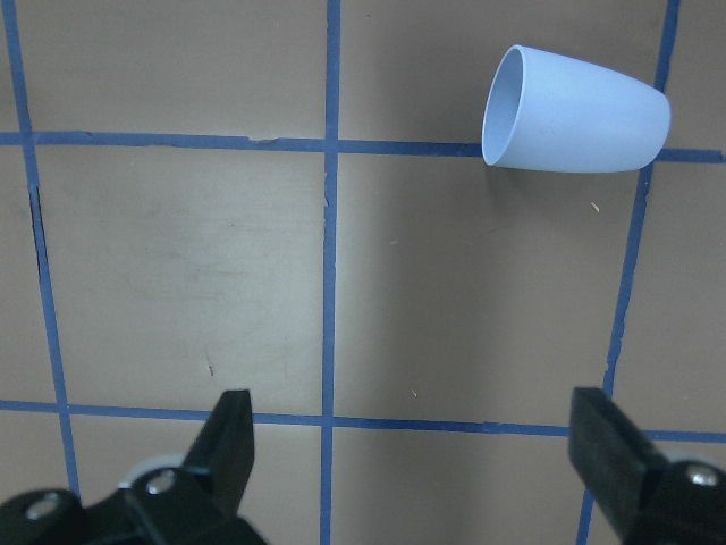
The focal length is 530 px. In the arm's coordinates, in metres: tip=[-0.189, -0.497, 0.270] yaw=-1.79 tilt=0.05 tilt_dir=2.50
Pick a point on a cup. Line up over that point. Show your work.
Cup: at (560, 114)
Going straight down, the gripper lands at: (400, 234)
Offset right in the image ≈ 0.097 m
Offset up in the image ≈ 0.087 m
Image right, in the arm's axes = (cos(yaw), sin(yaw)) = (cos(-1.79), sin(-1.79)) = (-0.217, -0.976)
Image up, in the arm's axes = (-sin(yaw), cos(yaw)) = (0.976, -0.217)
Move = offset right × image right + offset up × image up = 0.097 × (-0.217, -0.976) + 0.087 × (0.976, -0.217) = (0.064, -0.114) m
Target = tip + move = (-0.189, -0.497) + (0.064, -0.114) = (-0.125, -0.611) m
Length of the move = √(0.064² + (-0.114)²) = 0.131 m
Already lined up (within 0.02 m)? 0.131 ≥ 0.02, so no
